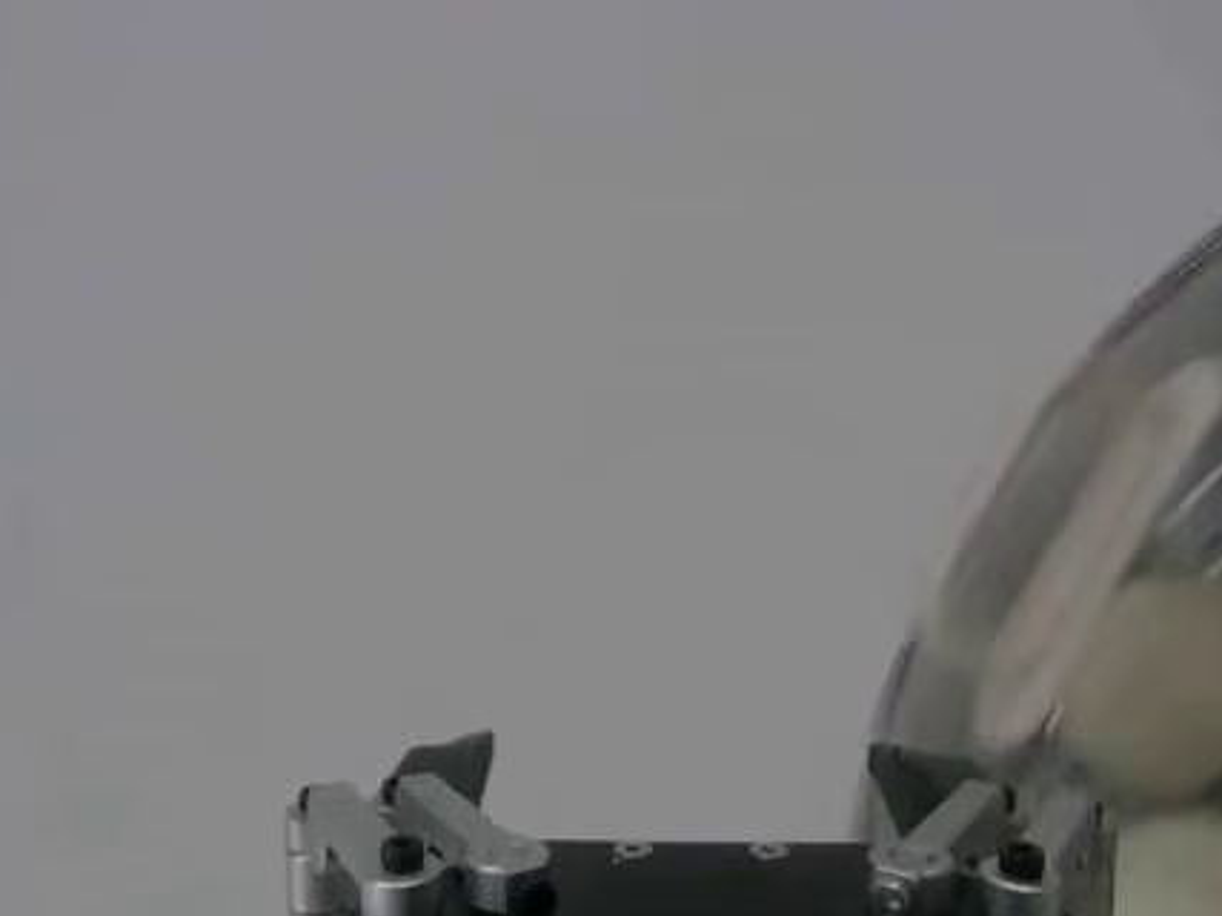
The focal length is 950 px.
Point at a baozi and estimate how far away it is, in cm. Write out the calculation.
Location: (1180, 688)
Edge pixels: (1128, 800), (1216, 582)
Apparent size = √((1216 - 1128)² + (800 - 582)²) = 235 px
Real size ≈ 7.7 cm
Depth = focal length × real size / apparent size = 950 × 7.7 / 235 = 31.1 cm
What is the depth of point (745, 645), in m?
0.54
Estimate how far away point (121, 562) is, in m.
0.51
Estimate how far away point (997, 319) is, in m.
0.55
